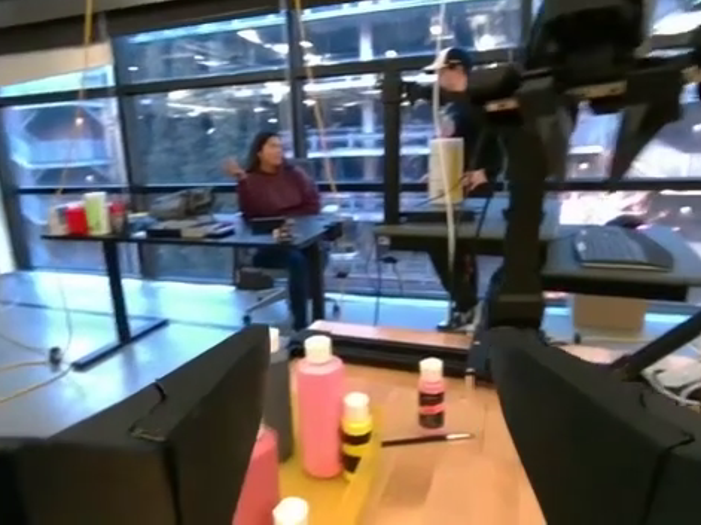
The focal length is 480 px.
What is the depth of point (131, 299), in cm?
386.4
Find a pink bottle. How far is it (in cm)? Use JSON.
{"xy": [319, 369], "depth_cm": 52.8}
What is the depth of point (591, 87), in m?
0.346
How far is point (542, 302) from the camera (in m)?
0.690
